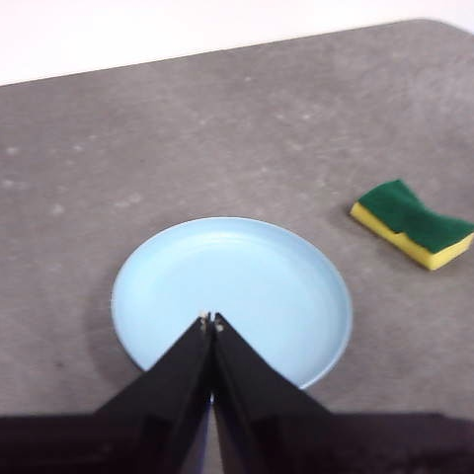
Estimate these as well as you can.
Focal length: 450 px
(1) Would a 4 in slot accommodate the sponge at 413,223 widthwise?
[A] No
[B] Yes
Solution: [B] Yes
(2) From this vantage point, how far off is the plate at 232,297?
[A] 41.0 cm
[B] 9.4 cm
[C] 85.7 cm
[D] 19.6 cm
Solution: [A] 41.0 cm
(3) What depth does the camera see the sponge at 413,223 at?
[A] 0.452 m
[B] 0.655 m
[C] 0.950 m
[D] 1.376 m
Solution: [A] 0.452 m
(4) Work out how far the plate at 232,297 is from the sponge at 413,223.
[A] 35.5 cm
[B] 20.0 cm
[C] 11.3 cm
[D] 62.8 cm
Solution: [B] 20.0 cm
